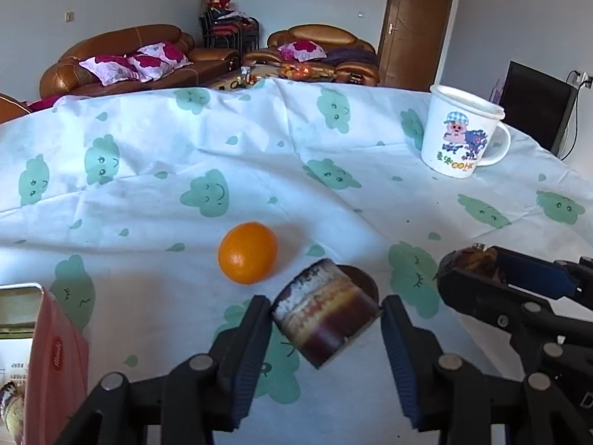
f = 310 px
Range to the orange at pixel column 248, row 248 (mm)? 181
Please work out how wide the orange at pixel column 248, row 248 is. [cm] 3.5
